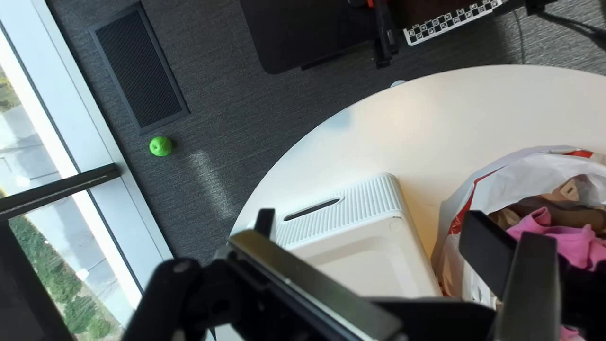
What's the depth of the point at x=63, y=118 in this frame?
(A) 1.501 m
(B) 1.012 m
(A)

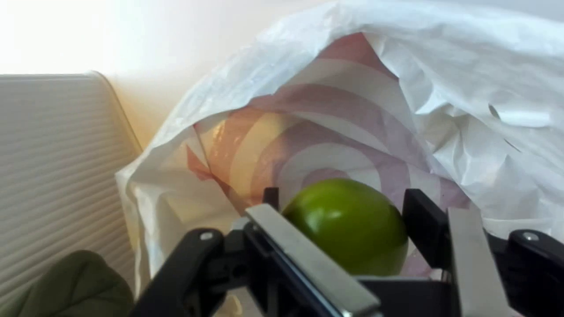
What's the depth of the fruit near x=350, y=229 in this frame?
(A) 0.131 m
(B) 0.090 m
(A)

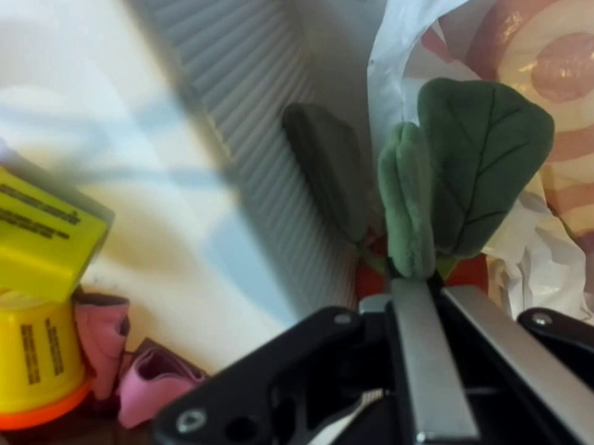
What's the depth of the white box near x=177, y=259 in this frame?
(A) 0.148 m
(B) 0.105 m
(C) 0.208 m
(C)

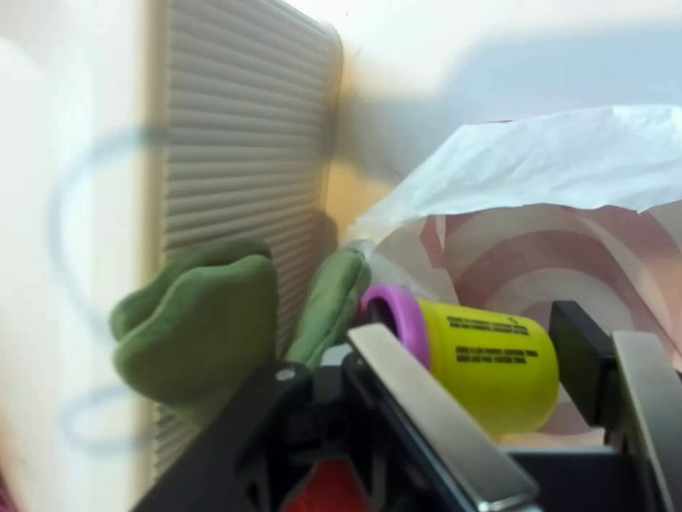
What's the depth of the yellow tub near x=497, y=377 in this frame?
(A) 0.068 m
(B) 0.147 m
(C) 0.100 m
(B)

